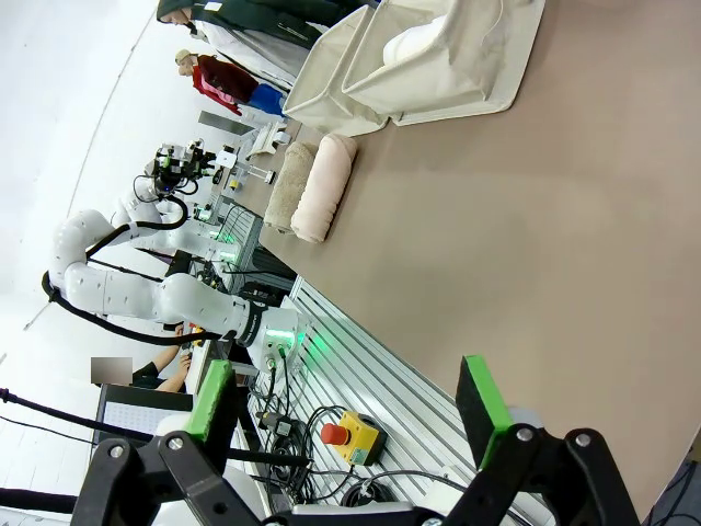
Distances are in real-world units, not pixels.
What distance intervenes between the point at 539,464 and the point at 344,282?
57.4 centimetres

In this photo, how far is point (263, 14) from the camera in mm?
1593

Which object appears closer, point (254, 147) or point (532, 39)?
point (532, 39)

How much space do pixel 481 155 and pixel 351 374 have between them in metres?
0.533

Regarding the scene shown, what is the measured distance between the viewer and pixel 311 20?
5.646ft

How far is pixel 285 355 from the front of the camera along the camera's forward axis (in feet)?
3.487

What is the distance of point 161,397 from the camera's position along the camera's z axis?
49.09 inches

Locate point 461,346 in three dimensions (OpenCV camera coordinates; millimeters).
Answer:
(117, 80, 404)

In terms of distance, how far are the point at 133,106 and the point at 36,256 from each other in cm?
220.4

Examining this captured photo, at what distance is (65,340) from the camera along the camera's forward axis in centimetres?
374.5

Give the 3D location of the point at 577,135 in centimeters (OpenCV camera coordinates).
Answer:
(23.0, -13.7, 34.2)

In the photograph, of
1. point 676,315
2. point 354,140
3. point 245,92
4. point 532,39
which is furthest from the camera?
point 245,92

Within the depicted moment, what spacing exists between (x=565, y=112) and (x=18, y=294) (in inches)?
222.13

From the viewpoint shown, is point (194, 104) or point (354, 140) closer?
point (354, 140)

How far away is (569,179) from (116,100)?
16.830 ft

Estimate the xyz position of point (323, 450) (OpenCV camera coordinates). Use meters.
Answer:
(-0.060, 0.398, 0.818)

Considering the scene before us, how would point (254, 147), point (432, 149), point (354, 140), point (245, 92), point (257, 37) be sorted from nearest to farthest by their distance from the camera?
point (432, 149) → point (354, 140) → point (257, 37) → point (254, 147) → point (245, 92)

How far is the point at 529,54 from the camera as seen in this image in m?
0.422

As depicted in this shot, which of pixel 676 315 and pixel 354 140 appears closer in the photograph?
pixel 676 315

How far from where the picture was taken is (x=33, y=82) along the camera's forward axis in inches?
132.96

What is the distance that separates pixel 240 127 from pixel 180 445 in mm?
2357

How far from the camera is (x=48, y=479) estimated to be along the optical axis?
2.370 metres

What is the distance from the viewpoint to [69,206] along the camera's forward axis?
390.9 centimetres
